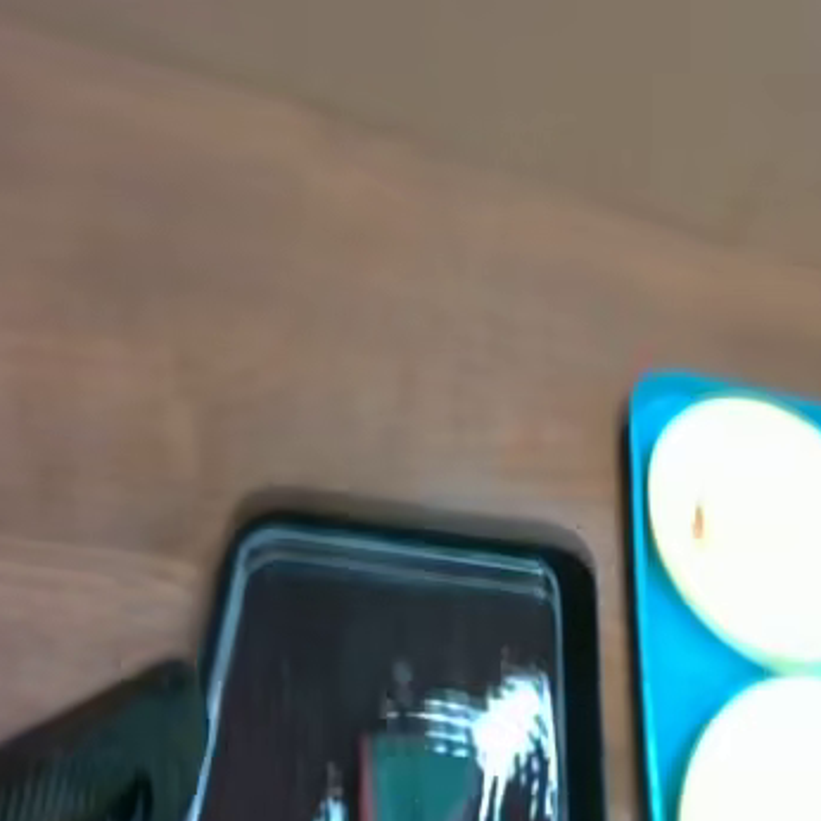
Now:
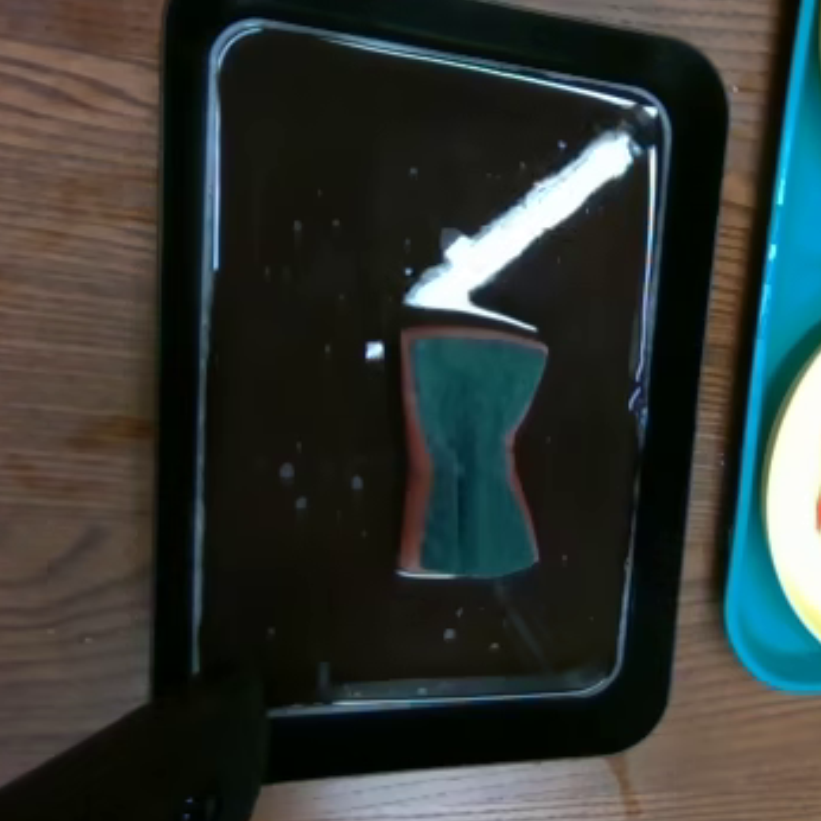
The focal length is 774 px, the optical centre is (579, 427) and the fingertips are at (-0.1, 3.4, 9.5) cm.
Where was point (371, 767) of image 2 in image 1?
out of view
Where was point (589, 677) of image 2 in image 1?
out of view
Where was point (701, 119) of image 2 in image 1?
[578, 576]
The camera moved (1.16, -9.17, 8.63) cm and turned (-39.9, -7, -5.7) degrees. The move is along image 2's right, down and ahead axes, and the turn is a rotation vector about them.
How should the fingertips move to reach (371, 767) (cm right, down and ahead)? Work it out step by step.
Match in image 1: out of view, so can't triangulate
Depth by eye ≈ 30.1 cm
Right of the camera ≈ -8.2 cm
Down from the camera ≈ 13.4 cm
From the fingertips = (right, down, depth) − fingertips = (-8.2, 13.4, 30.1) − (-0.1, 3.4, 9.5) = (-8.1, 10.0, 20.6) cm
Between the fingers? no
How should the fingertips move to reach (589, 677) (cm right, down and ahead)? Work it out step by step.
Match in image 1: out of view, so can't triangulate
Depth by eye ≈ 33.7 cm
Right of the camera = (x − centre x) × depth ÷ focal length = (589 − 579) × 33.7 ÷ 774 = 0.4 cm
Down from the camera = (y − centre y) × depth ÷ focal length = (677 − 427) × 33.7 ÷ 774 = 10.9 cm
From the fingertips = (right, down, depth) − fingertips = (0.4, 10.9, 33.7) − (-0.1, 3.4, 9.5) = (0.5, 7.5, 24.2) cm
Between the fingers? no
